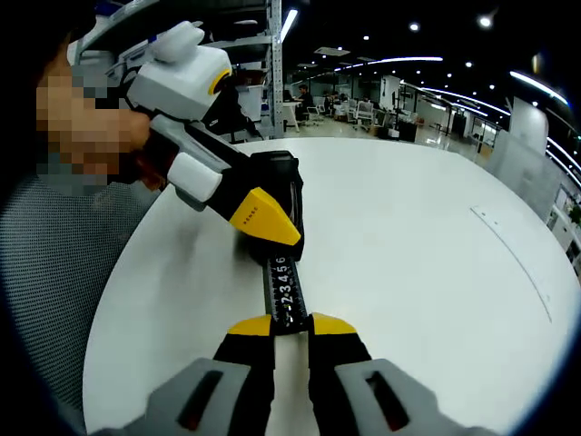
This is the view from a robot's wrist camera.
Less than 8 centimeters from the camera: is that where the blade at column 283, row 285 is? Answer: No.
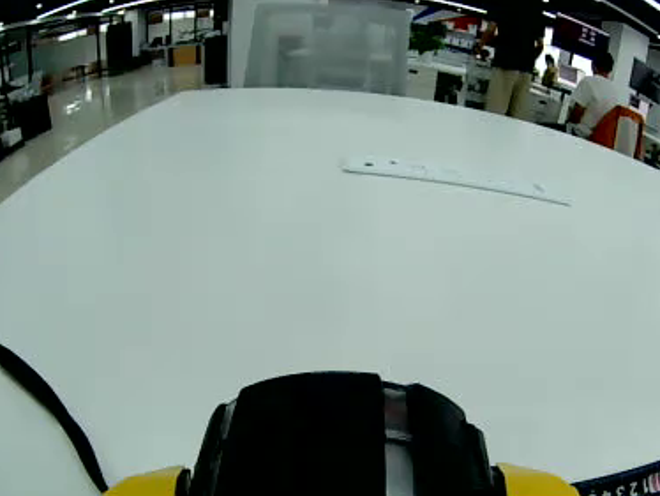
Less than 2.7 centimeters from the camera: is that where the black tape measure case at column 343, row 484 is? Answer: No.
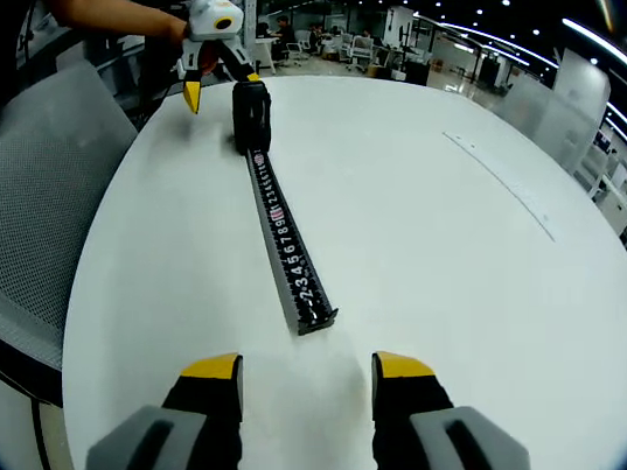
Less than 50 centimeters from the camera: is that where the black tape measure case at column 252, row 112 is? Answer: Yes.
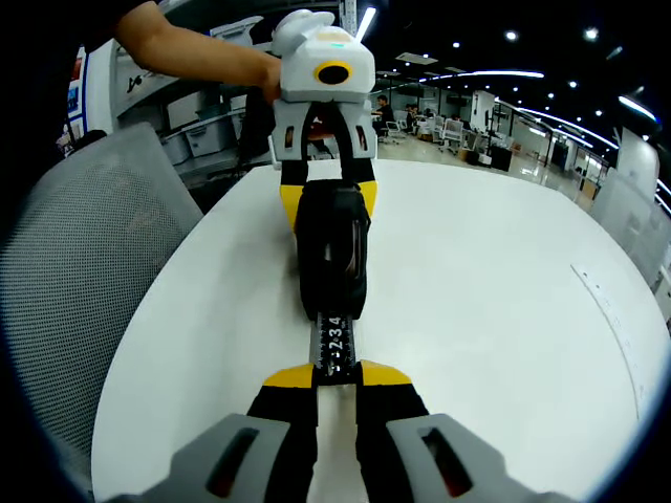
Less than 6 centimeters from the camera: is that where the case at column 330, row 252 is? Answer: No.
